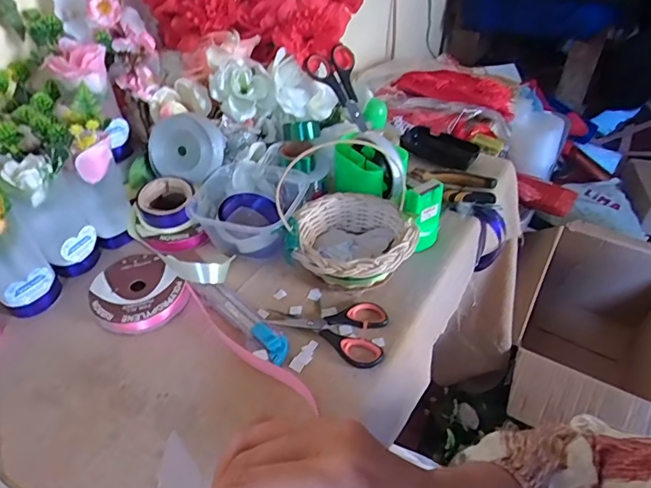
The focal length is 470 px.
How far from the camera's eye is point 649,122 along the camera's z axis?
1.821 m

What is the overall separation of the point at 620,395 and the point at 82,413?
0.724 m

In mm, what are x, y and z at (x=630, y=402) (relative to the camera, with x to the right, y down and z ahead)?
(452, 235, 698)

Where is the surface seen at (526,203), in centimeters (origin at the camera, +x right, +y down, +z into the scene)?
(42.2, -8.4, 98.8)

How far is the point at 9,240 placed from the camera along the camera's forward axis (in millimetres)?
452

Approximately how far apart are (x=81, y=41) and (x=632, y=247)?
3.195 ft

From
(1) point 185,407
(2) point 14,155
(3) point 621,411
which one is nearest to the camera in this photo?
(1) point 185,407

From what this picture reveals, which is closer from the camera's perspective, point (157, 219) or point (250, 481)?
point (250, 481)

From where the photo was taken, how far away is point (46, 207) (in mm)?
479

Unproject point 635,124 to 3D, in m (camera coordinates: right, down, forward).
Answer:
(1.188, -0.457, 1.801)

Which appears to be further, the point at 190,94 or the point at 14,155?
the point at 190,94

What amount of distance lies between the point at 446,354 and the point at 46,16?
0.739m

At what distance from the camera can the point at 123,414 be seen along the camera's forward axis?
0.393 m

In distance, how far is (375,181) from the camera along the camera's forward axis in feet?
1.768

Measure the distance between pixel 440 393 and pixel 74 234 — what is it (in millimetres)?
667

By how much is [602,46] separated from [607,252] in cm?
98.2

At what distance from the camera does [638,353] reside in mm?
1104

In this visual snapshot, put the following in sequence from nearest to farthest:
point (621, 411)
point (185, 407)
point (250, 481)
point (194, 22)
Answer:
point (250, 481) → point (185, 407) → point (194, 22) → point (621, 411)

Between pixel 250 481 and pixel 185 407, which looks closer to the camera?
pixel 250 481

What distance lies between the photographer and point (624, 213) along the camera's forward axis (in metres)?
1.350

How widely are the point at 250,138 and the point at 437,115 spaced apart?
23.43 inches

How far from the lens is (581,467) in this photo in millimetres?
325

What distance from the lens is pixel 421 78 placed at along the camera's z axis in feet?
3.700
